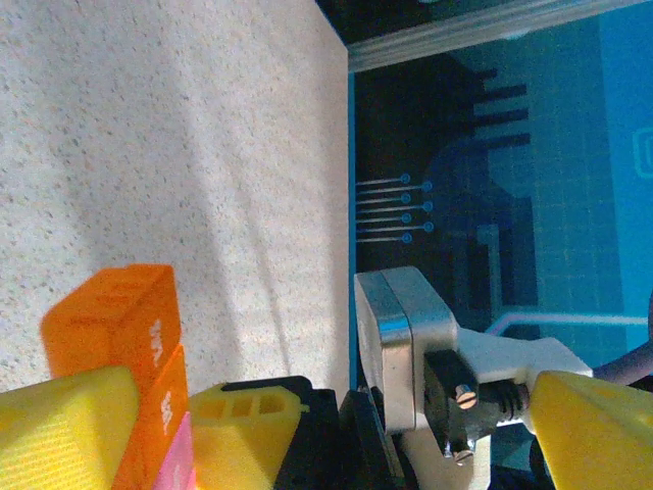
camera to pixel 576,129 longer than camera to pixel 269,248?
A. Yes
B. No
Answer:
A
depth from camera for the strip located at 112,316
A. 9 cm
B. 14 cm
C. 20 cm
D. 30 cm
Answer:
A
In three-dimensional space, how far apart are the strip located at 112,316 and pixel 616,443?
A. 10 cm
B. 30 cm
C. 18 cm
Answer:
A
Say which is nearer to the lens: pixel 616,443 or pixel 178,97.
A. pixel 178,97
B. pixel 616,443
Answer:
B
